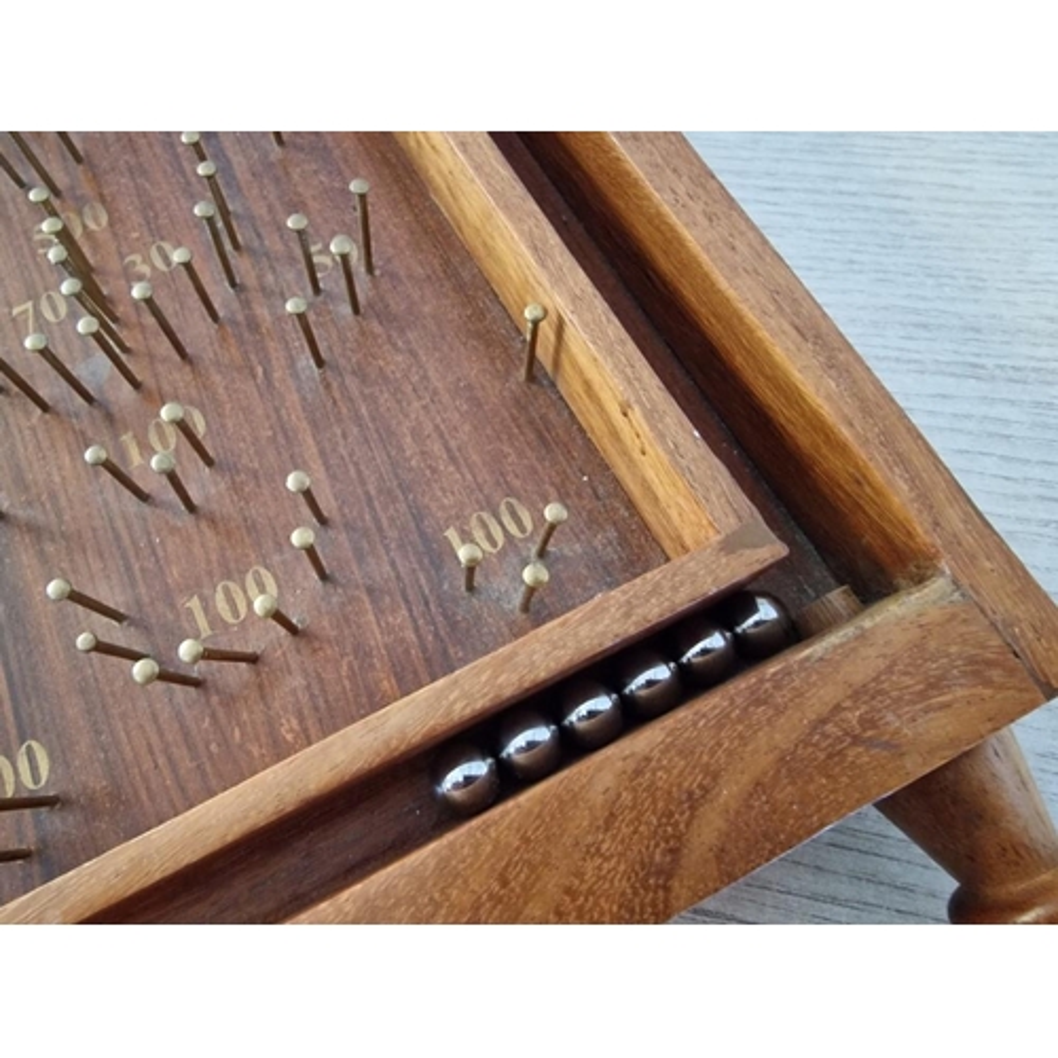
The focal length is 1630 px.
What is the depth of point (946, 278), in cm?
41.3
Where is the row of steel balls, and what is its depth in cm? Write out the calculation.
Position in the image: (612, 701)
Edges: (434, 790), (786, 612)
Apparent span = √((786 − 434)² + (790 − 612)²) = 394 px
True span ≈ 6.5 cm
Distance = focal length × true span / apparent span = 1630 × 6.5 / 394 = 26.9 cm
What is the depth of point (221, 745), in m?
0.282
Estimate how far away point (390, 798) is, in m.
0.278
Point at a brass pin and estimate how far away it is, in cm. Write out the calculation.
Position in the image: (365, 221)
Edges: (358, 176), (369, 274)
Apparent span = √((369 − 358)² + (274 − 176)²) = 99 px
True span ≈ 1.9 cm
Distance = focal length × true span / apparent span = 1630 × 1.9 / 99 = 31.3 cm
